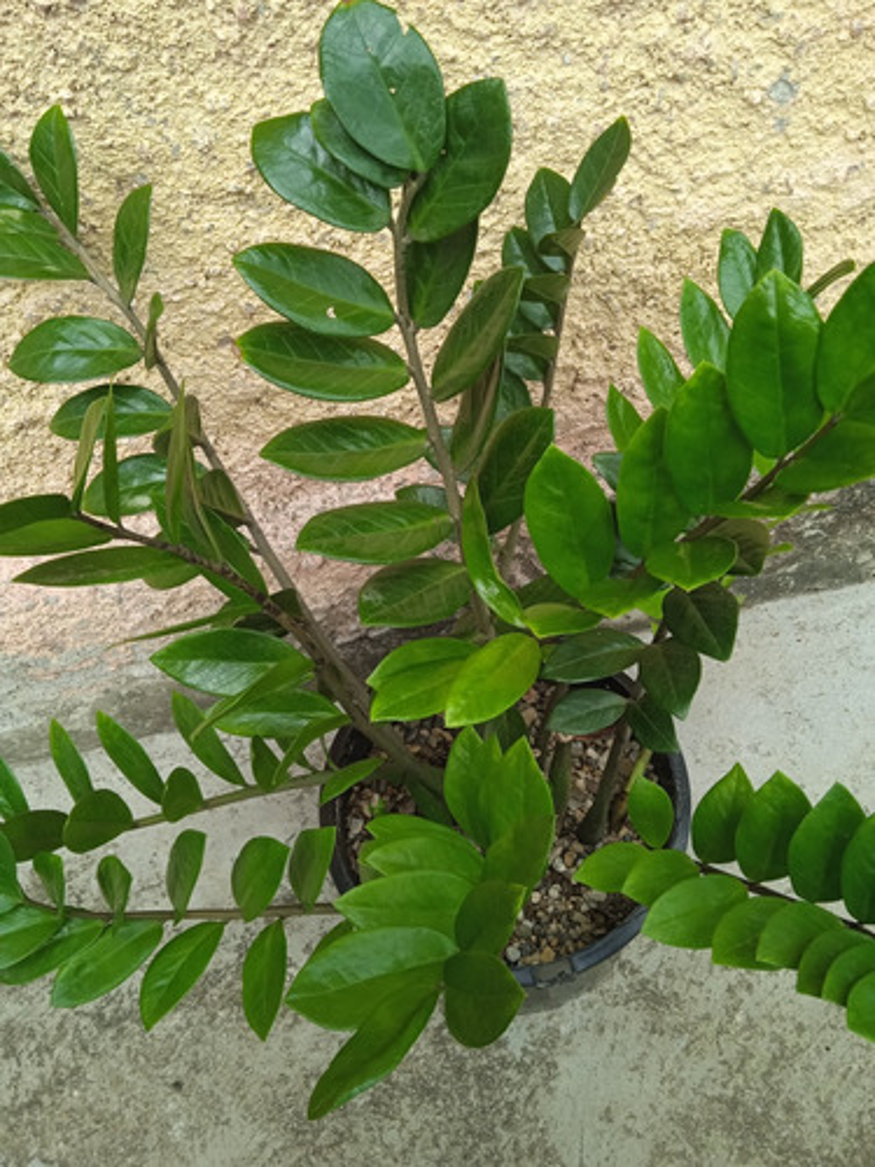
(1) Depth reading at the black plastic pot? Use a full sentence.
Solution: From the look of it, the black plastic pot is 41.6 inches from the camera.
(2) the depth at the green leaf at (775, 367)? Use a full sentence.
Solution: From the look of it, the green leaf at (775, 367) is 26.9 inches from the camera.
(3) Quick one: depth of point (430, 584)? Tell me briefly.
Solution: Looking through the camera, point (430, 584) is about 34.2 inches away.
